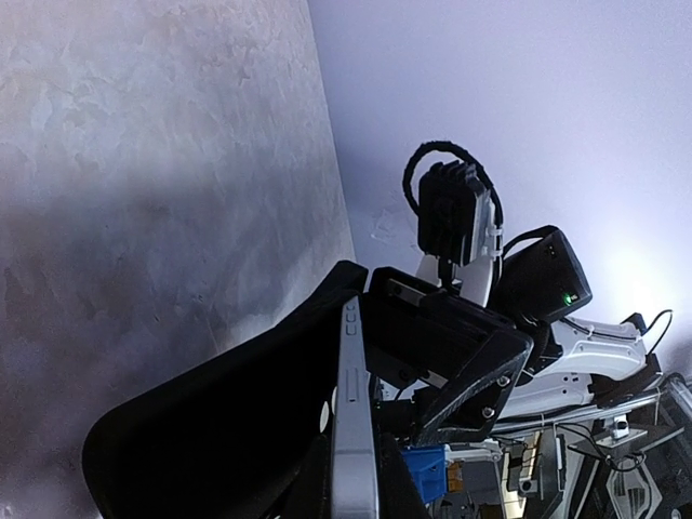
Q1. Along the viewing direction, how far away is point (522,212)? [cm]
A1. Roughly 64.0 cm.

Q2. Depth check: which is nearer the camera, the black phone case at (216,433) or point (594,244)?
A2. It looks like the black phone case at (216,433) is nearer.

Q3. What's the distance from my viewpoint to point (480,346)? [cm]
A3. It's roughly 18.4 cm from the lens.

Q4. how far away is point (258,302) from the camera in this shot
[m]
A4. About 0.255 m.

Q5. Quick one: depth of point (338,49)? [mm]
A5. Approximately 600 mm.

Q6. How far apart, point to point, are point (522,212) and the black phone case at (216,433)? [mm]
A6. They're about 665 mm apart.

